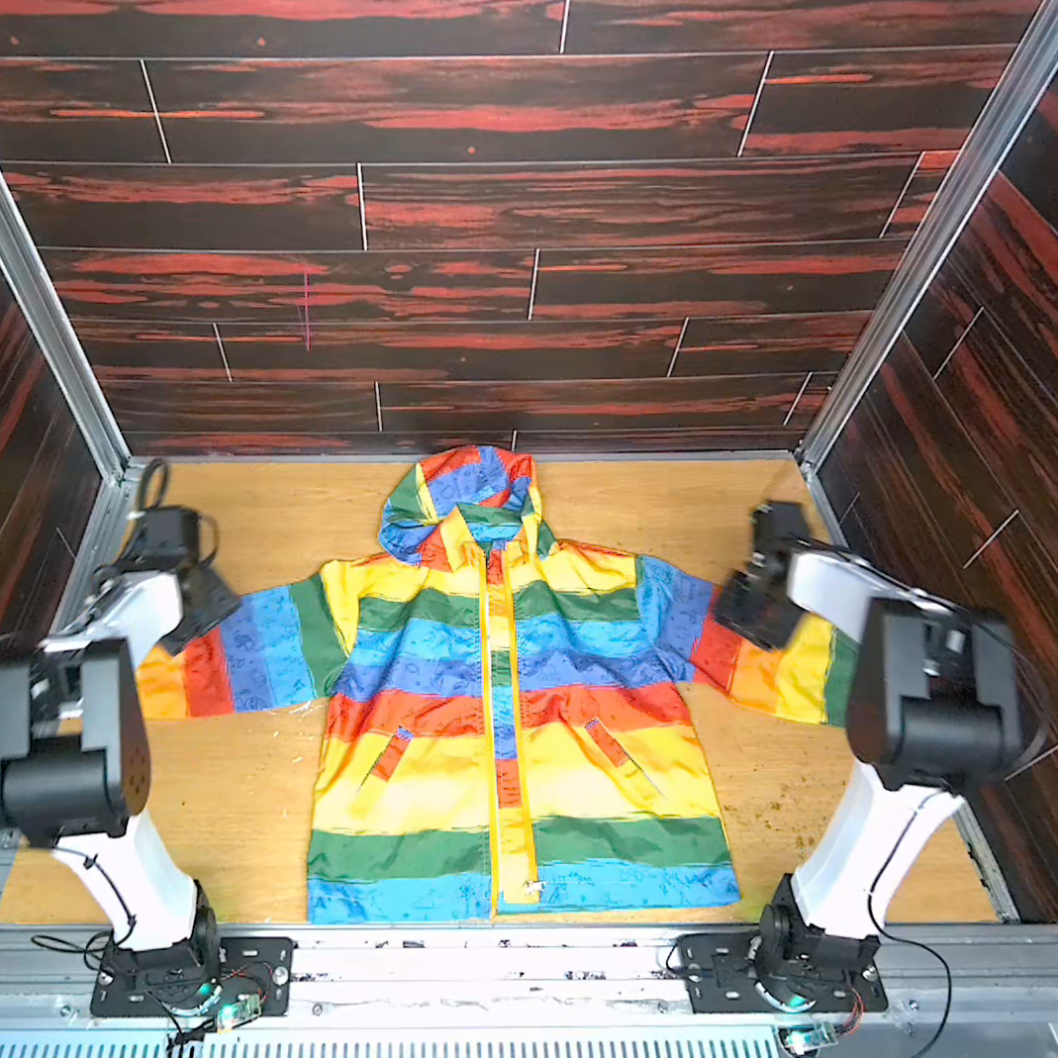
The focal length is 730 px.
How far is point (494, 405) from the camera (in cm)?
116.2
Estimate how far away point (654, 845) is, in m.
0.832
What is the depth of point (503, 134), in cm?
84.8
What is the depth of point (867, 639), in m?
0.563
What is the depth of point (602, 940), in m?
0.786
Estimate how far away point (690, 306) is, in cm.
102.2
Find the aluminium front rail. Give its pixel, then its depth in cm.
(1053, 993), 74.6 cm
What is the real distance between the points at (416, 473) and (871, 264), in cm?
70.8
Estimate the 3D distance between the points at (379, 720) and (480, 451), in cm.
46.8
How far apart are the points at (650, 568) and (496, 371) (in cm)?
37.3
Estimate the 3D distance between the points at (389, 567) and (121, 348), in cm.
51.6
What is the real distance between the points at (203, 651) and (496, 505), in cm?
48.6
